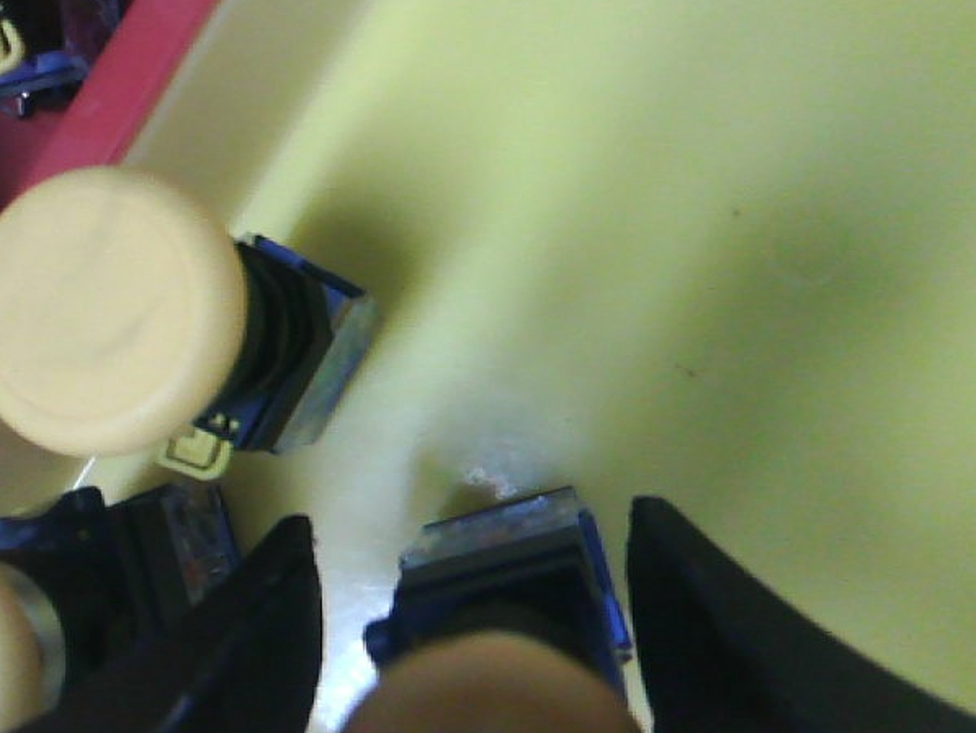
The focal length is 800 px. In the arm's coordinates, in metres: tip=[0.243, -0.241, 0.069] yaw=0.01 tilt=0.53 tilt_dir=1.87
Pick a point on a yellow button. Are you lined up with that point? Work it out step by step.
Yellow button: pixel (107, 293)
Where the gripper would land: (486, 569)
Error right in the image ≈ -0.045 m
Error up in the image ≈ 0.038 m
Image right, in the arm's axes = (cos(yaw), sin(yaw)) = (cos(0.01), sin(0.01)) = (1.000, 0.010)
Image up, in the arm's axes = (-sin(yaw), cos(yaw)) = (-0.010, 1.000)
Move = error right × image right + error up × image up = -0.045 × (1.000, 0.010) + 0.038 × (-0.010, 1.000) = (-0.045, 0.038) m
Goal = tip + move = (0.243, -0.241) + (-0.045, 0.038) = (0.198, -0.203) m
Distance to move = √((-0.045)² + 0.038²) = 0.059 m
Lined up (within 0.02 m)? 0.059 ≥ 0.02, so no
